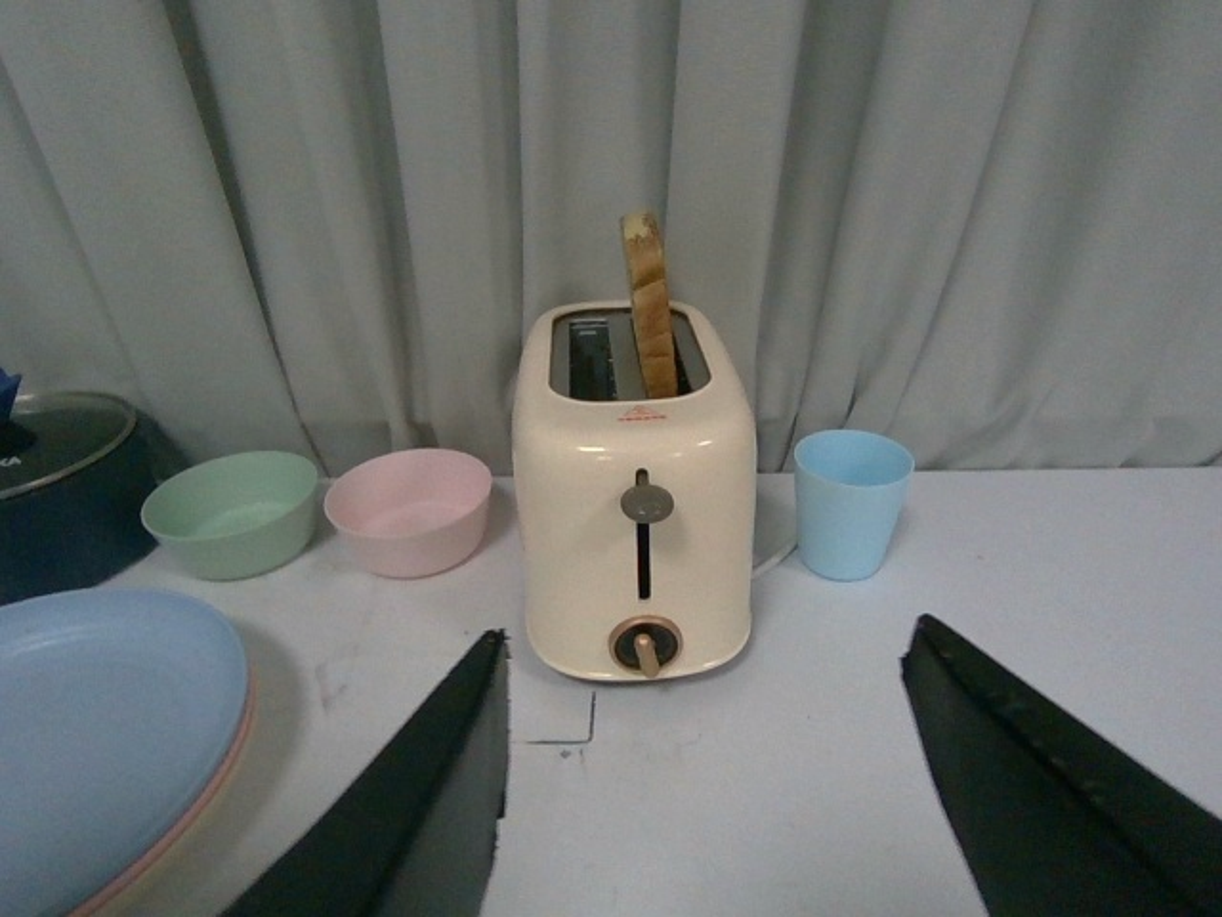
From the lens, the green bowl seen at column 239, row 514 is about 58.8 cm away.
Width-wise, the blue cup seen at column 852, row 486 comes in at 6.5 cm.
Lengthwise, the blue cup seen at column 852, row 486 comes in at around 10.3 cm.
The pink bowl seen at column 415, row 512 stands 4.7 cm high.
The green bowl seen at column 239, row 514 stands 4.6 cm high.
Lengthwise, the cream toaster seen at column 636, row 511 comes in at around 19.6 cm.
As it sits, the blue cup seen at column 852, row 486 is 8.3 cm tall.
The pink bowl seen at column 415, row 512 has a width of 11.3 cm.
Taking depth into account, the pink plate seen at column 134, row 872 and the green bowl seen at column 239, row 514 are 32.6 cm apart.
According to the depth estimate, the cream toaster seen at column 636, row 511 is 33.9 cm from the camera.
